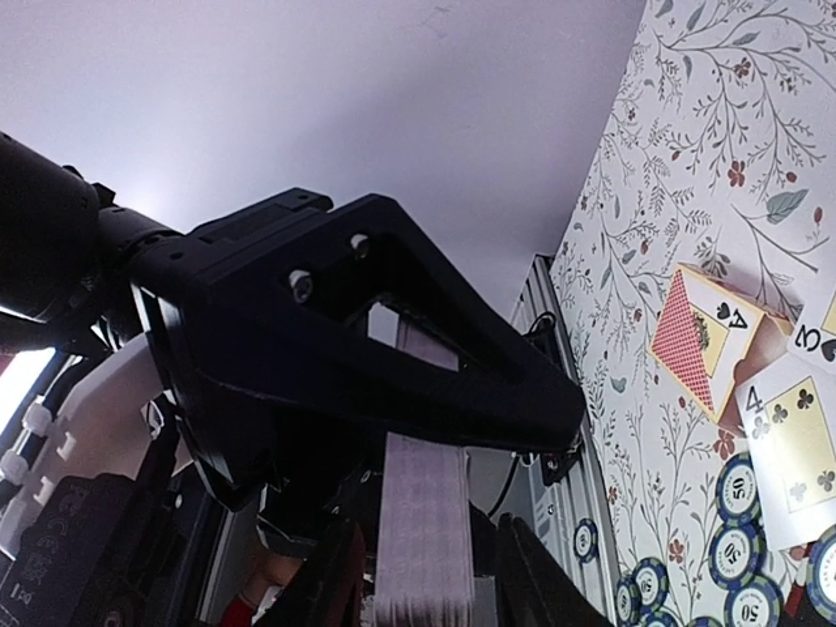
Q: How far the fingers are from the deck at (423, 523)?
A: ~1.2 inches
